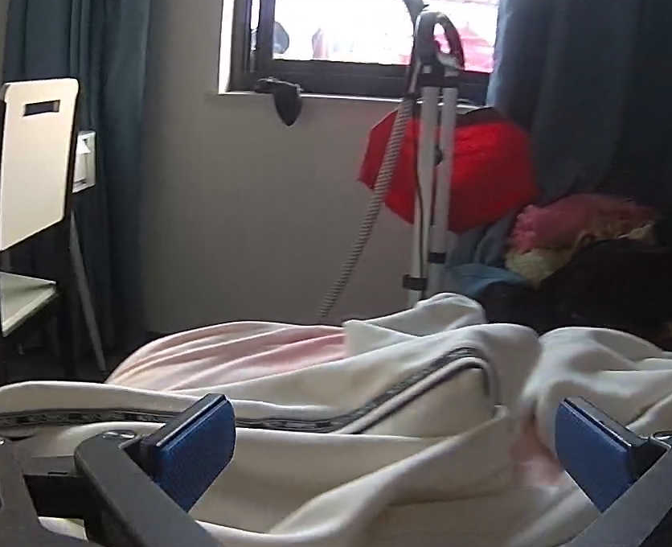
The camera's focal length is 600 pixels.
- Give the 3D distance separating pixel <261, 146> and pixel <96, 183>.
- ~53.5 cm.
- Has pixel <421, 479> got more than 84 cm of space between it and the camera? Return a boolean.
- False
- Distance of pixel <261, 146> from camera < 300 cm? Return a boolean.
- True
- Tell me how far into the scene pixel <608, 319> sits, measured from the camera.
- ~113.2 cm.
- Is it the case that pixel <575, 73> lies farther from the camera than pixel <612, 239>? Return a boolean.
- True
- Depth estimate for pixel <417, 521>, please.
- ~36.6 cm.
